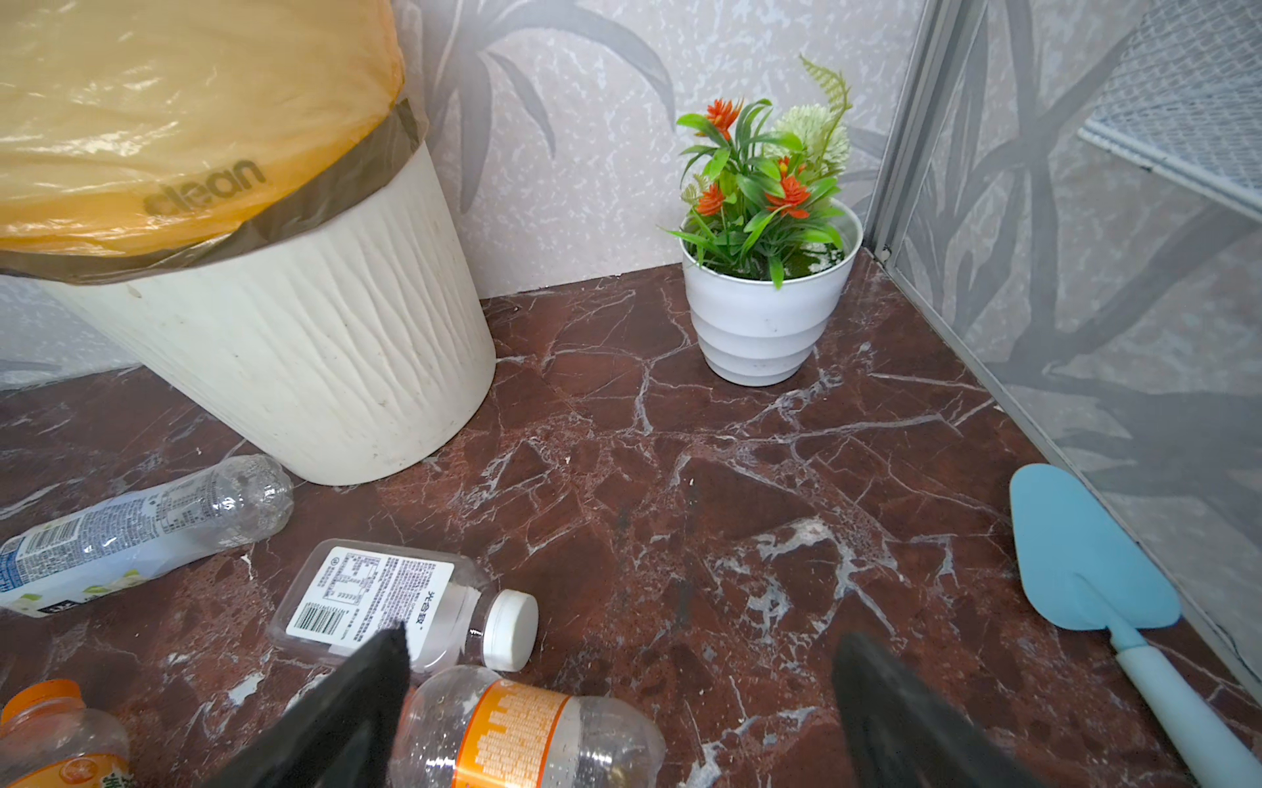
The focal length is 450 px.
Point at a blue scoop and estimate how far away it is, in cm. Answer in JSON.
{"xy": [1093, 584], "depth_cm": 25.1}
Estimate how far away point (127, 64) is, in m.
0.17
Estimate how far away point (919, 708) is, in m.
0.07
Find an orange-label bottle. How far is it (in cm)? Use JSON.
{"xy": [501, 759], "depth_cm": 19.8}
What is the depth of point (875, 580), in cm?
27.7
